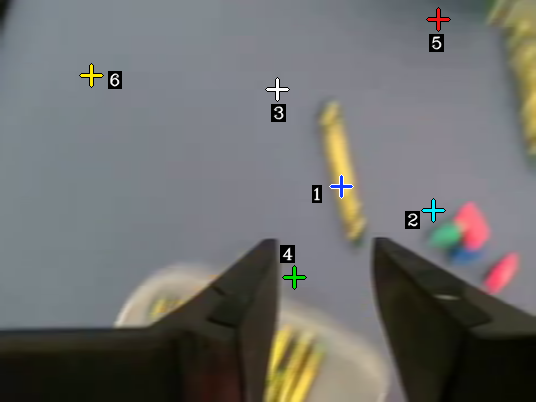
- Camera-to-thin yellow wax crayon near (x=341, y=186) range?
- 21.7 cm.
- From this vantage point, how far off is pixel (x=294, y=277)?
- 22.3 cm.
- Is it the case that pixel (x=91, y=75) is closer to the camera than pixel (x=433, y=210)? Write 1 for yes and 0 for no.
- 1
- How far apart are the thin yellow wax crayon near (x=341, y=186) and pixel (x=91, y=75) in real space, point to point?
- 15.2 cm.
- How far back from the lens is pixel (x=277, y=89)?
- 21.2 cm.
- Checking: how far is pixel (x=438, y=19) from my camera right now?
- 21.9 cm.
